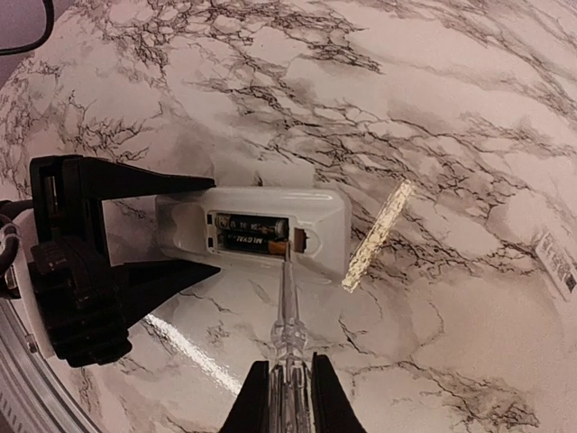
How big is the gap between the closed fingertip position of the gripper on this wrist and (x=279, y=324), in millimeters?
16

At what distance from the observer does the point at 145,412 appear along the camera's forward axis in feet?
0.614

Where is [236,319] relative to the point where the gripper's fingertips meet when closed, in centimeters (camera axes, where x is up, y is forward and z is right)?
(-1.9, 10.3, -3.2)

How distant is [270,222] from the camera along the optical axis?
158 millimetres

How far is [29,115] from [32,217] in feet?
1.035

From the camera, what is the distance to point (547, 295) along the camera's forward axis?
6.42 inches

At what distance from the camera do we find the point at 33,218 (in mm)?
120

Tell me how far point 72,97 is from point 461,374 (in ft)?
1.496

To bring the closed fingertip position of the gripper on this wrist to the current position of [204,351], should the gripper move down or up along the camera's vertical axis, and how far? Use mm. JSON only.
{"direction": "down", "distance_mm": 42}

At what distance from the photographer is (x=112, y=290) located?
3.01 inches

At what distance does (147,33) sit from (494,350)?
17.52 inches

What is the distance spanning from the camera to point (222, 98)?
0.811 feet

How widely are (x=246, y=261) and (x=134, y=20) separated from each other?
0.351 meters

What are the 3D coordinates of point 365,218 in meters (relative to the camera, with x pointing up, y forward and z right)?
(-0.003, 0.202, 0.056)

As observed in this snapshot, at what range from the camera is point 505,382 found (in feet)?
0.504

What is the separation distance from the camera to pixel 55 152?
0.271 m

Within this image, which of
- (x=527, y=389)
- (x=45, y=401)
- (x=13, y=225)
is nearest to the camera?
(x=13, y=225)

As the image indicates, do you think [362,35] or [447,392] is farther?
[362,35]

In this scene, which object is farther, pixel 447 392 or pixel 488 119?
pixel 488 119

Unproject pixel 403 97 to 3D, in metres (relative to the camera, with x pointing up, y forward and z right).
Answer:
(0.092, 0.221, 0.096)

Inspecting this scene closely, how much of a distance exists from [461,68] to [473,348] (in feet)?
0.740

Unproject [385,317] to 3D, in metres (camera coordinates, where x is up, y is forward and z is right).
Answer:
(-0.066, 0.182, 0.066)

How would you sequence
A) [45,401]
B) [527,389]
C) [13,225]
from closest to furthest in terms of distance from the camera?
[13,225]
[527,389]
[45,401]

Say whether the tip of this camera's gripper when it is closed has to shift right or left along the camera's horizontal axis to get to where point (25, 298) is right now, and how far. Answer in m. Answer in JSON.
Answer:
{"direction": "left", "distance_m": 0.081}

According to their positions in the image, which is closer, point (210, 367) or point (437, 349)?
point (437, 349)

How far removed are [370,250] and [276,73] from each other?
0.535ft

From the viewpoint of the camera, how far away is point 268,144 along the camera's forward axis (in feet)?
0.748
